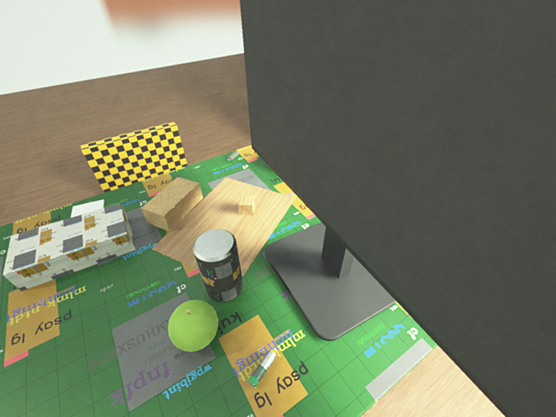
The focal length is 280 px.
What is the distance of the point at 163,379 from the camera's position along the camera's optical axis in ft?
1.325

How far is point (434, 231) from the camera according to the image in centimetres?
27.7

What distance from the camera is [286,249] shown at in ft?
1.858

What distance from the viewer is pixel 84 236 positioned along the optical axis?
0.540m

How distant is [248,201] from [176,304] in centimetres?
26.1

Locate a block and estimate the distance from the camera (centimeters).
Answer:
[246, 205], 63.3 centimeters

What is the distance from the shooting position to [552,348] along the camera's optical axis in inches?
8.51

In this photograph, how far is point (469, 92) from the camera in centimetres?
20.8

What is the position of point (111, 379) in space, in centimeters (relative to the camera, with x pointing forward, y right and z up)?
(40.5, -23.8, -24.5)

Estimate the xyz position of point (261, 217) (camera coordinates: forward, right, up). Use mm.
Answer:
(647, -37, -21)

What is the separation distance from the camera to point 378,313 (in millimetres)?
471

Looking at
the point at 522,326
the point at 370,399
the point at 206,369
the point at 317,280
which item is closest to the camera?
the point at 522,326

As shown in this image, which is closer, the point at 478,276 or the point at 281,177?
the point at 478,276

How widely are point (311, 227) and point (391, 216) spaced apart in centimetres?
29.4

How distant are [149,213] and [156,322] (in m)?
0.235

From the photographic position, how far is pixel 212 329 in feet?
1.353

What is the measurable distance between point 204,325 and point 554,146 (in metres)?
0.413

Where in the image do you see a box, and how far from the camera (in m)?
(67, 246), 0.523 m

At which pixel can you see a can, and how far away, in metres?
(219, 264), 0.417 metres

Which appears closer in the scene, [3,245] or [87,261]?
[87,261]
